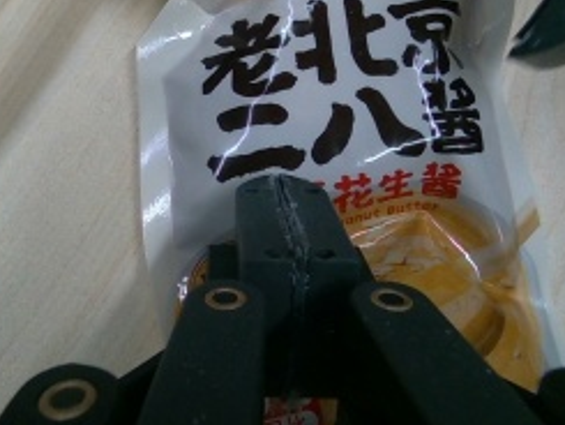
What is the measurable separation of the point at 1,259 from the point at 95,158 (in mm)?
30

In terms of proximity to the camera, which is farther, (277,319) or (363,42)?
(363,42)

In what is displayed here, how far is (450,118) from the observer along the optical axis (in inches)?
4.21

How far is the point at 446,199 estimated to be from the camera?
105 millimetres

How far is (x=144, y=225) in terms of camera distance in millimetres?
110

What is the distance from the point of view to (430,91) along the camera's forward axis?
0.348ft

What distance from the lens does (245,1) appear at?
0.353 feet

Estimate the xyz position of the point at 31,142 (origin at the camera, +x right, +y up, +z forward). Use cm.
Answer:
(-5.7, 1.6, 10.9)

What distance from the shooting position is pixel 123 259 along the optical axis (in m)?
0.108

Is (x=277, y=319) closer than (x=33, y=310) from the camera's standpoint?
Yes

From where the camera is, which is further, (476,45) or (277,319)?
(476,45)

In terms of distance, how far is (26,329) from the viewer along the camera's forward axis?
0.101 metres

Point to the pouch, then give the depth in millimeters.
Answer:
[344, 61], 104 millimeters

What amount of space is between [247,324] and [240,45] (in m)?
0.065

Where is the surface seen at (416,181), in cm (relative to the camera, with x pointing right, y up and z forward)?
(2.7, 0.7, 10.6)

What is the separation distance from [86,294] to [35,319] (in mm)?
11

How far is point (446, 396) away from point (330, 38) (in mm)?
75

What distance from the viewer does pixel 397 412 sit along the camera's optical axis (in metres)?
0.058
